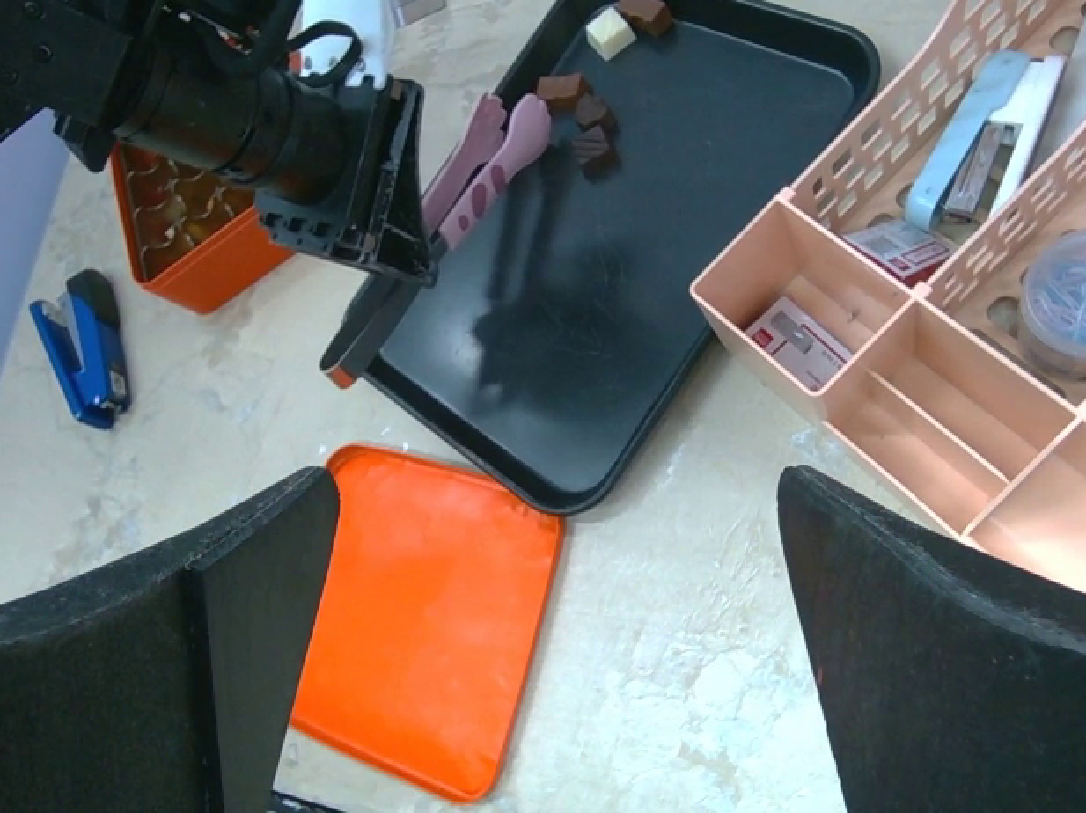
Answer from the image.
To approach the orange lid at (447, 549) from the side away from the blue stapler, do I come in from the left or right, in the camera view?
right
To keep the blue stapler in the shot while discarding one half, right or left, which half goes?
right
